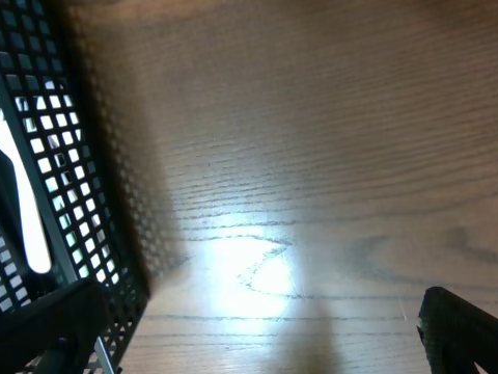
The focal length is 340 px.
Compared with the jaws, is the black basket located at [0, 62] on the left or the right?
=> left
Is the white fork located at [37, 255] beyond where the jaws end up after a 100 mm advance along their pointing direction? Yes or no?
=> yes
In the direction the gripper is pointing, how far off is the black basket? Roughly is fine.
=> about 114 mm
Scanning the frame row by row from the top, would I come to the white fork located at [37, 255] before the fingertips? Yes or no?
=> yes
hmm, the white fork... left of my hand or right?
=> left
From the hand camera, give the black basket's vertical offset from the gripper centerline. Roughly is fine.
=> up: 57 mm
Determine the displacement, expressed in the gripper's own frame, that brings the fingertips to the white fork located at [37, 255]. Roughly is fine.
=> left: 196 mm; down: 107 mm; forward: 169 mm
